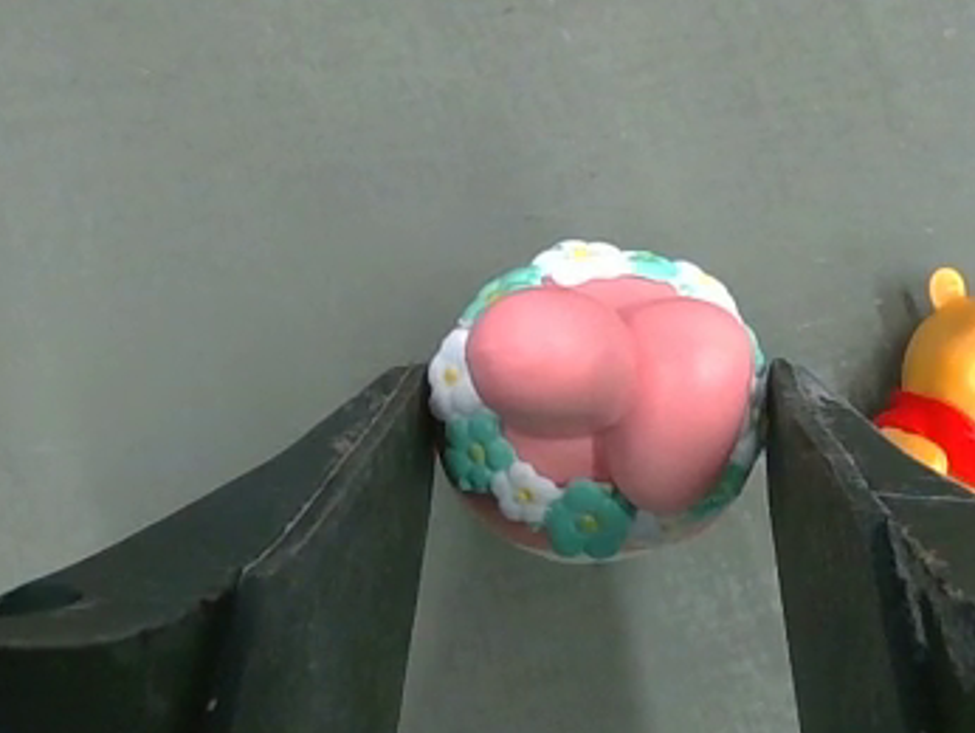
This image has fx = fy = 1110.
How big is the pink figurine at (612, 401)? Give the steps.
Real size ≈ 4.1 cm
Edges: (431, 388), (759, 413)
Size in the image = √((759 − 431)² + (413 − 388)²) = 329 px
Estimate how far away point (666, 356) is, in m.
0.124
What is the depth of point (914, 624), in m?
0.078
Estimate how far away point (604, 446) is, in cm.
12.7
